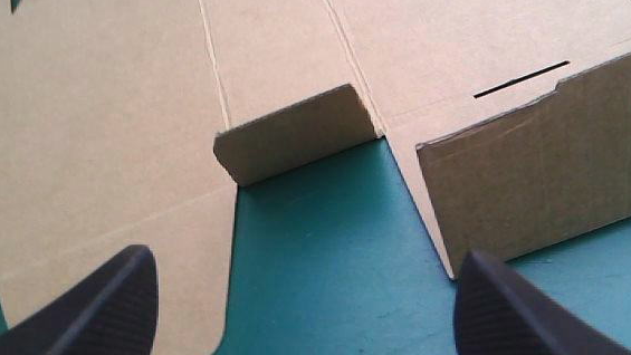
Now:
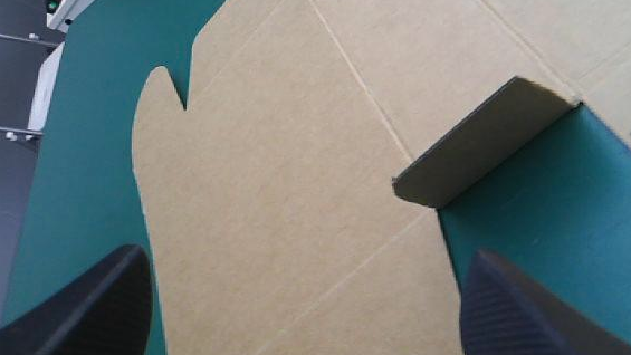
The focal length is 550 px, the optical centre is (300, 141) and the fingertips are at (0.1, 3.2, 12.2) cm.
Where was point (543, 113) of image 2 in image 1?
[355, 130]
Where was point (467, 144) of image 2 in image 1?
[289, 129]
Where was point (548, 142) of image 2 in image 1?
[349, 159]
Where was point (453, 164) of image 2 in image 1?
[271, 145]
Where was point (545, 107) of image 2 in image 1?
[358, 126]
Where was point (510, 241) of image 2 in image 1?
[291, 229]
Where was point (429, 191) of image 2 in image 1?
[240, 163]
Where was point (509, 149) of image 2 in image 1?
[318, 152]
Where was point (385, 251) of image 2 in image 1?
[177, 211]
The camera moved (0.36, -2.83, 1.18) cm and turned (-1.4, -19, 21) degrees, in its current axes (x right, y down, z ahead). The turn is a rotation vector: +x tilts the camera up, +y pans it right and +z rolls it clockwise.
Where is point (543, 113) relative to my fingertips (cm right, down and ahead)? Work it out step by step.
Same point in image 1: (355, 130)
Lens distortion: small
With the camera's turn undone = (355, 130) rotated by (1.4, 19, -21) degrees = (537, 59)
Disparity in y = 59 − 113 = -54 px
Pixels from centre = 59 − 141 = -82 px
Depth = (focal length × move down − pixels from centre × move ahead) ÷ disparity = (550 × (-2.83) − (-82) × 1.18) ÷ (-54) = (-1556.5 − (-96.76)) ÷ (-54) = -1459.74 ÷ (-54) = 27.0 cm
Right of the camera = (x − centre x) × depth ÷ focal length = (543 − 300) × 27.0 ÷ 550 = 11.9 cm
Down from the camera = (y − centre y) × depth ÷ focal length = (113 − 141) × 27.0 ÷ 550 = -1.4 cm
From the fingertips = (right, down, depth) − fingertips = (11.9, -1.4, 27.0) − (0.1, 3.2, 12.2) = (11.8, -4.6, 14.8) cm
Between the fingers? no
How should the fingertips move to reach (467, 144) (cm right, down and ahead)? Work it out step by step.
Same point in image 1: (289, 129)
Lens distortion: small
With the camera's turn undone = (289, 129) rotated by (1.4, 19, -21) degrees = (466, 85)
Disparity in y = 85 − 144 = -59 px
Pixels from centre = 85 − 141 = -56 px
Depth = (focal length × move down − pixels from centre × move ahead) ÷ disparity = (550 × (-2.83) − (-56) × 1.18) ÷ (-59) = (-1556.5 − (-66.08)) ÷ (-59) = -1490.42 ÷ (-59) = 25.3 cm
Right of the camera = (x − centre x) × depth ÷ focal length = (467 − 300) × 25.3 ÷ 550 = 7.7 cm
Down from the camera = (y − centre y) × depth ÷ focal length = (144 − 141) × 25.3 ÷ 550 = 0.1 cm
From the fingertips = (right, down, depth) − fingertips = (7.7, 0.1, 25.3) − (0.1, 3.2, 12.2) = (7.6, -3.1, 13.1) cm
Between the fingers? no
